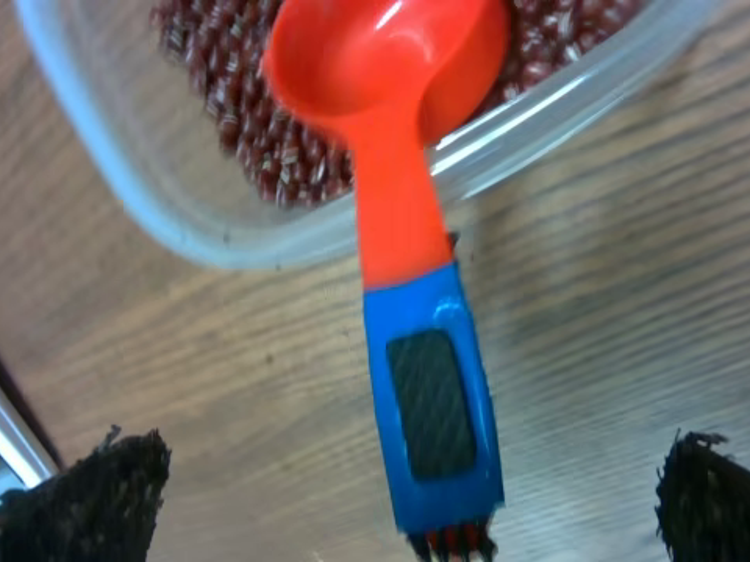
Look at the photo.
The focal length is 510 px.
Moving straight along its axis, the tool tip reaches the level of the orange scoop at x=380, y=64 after nine centimetres.
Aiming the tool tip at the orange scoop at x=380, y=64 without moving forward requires one centimetre left and seven centimetres up.
